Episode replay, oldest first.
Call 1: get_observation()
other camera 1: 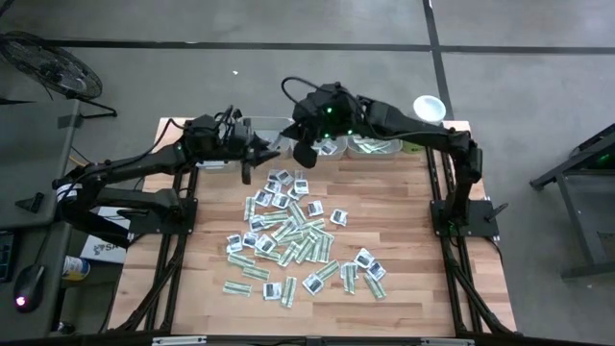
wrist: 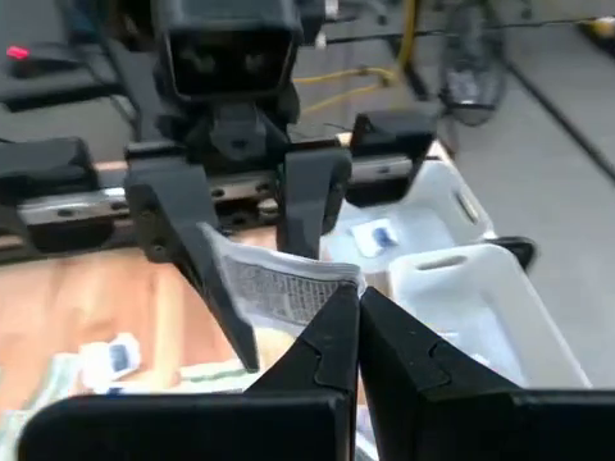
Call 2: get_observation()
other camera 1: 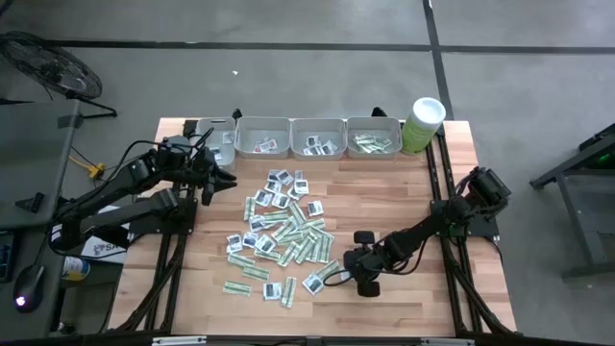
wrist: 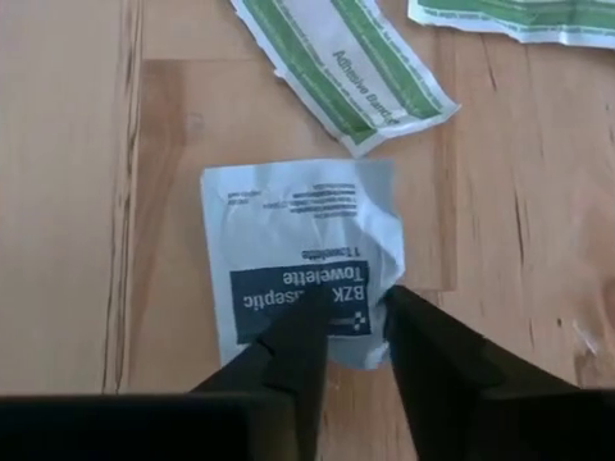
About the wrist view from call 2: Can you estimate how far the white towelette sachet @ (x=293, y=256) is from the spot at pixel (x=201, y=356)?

3 cm

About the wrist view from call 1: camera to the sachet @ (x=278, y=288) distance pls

13 cm

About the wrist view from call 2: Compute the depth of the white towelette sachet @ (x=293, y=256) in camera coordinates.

8 cm

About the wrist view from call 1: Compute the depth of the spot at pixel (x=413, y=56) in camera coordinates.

249 cm

